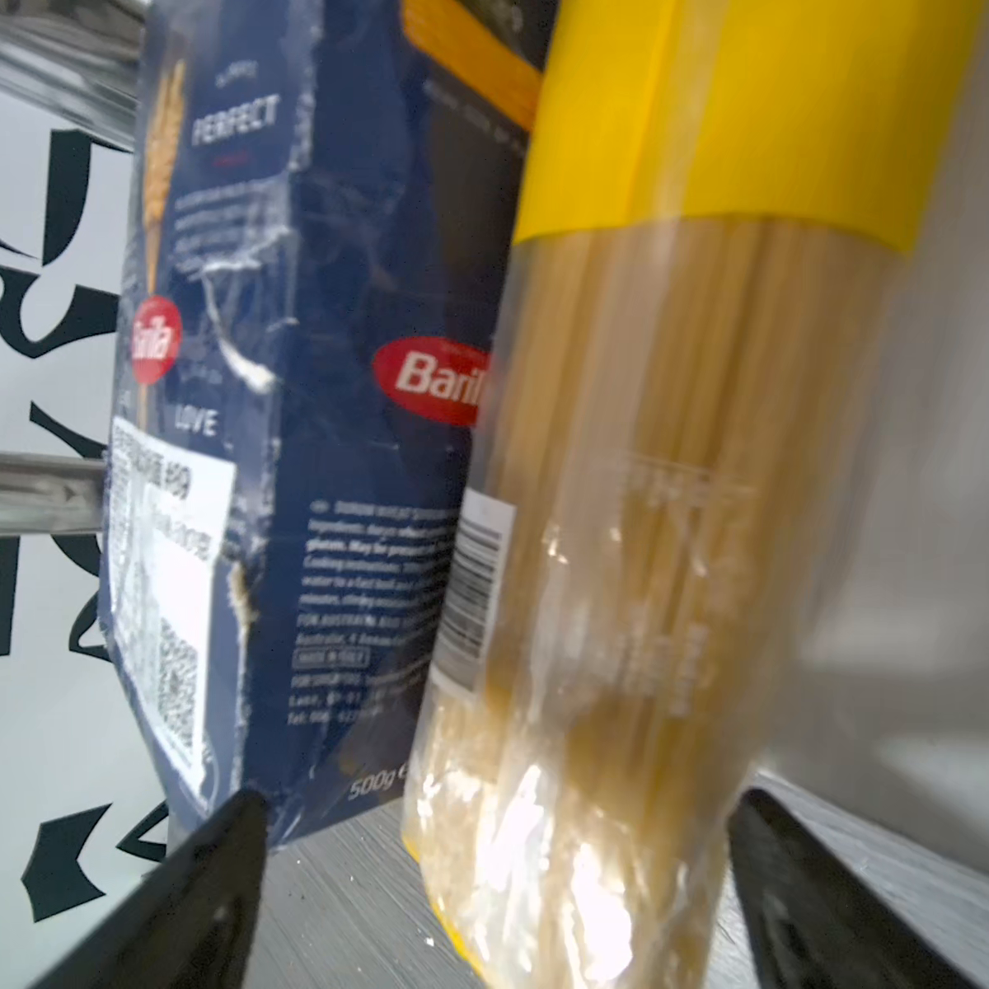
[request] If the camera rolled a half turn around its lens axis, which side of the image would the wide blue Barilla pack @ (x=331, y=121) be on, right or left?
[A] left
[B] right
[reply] B
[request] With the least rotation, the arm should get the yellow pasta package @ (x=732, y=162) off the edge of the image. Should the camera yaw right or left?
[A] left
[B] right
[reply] A
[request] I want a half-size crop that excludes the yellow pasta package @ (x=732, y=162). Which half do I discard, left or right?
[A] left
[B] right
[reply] B
